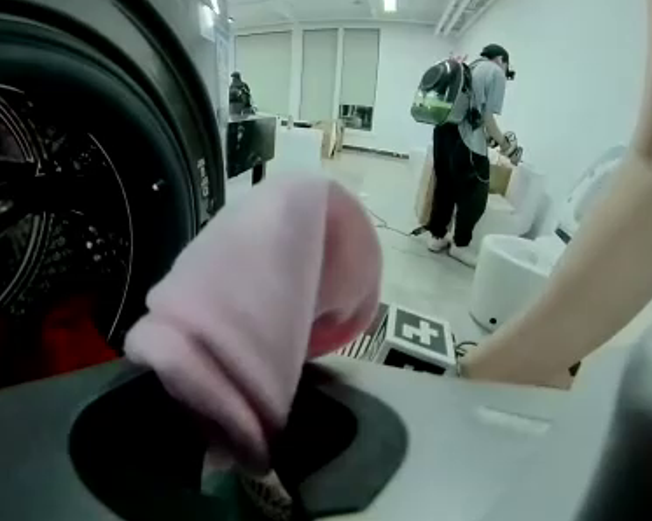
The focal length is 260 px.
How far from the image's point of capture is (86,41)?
7.2 cm

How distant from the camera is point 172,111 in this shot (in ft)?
0.575

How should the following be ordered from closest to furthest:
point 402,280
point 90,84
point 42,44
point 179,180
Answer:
point 42,44, point 90,84, point 179,180, point 402,280

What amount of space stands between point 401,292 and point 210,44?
1.542 meters

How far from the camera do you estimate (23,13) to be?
0.104 feet

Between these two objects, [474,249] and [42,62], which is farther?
[474,249]

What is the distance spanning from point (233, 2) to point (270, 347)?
17.154 ft

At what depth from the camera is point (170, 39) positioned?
130 millimetres

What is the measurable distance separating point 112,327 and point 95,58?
33.0cm

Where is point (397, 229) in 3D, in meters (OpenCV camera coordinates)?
(0.601, -0.243, 2.282)

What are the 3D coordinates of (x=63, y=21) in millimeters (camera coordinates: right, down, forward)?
(-122, -120, 53)

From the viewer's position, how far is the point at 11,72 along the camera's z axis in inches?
1.67

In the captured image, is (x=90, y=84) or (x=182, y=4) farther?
(x=182, y=4)

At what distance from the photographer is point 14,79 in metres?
0.046

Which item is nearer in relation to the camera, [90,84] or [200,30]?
[90,84]

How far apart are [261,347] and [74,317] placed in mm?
318

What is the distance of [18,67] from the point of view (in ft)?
0.145

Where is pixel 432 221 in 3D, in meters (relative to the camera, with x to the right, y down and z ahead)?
(0.779, -0.264, 1.963)

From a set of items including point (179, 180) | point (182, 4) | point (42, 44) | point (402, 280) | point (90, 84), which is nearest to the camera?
point (42, 44)

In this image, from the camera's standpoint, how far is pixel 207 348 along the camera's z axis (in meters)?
0.076

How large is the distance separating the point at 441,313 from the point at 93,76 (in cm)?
164.4

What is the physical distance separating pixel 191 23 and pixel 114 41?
9.0cm

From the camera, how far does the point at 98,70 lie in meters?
0.091
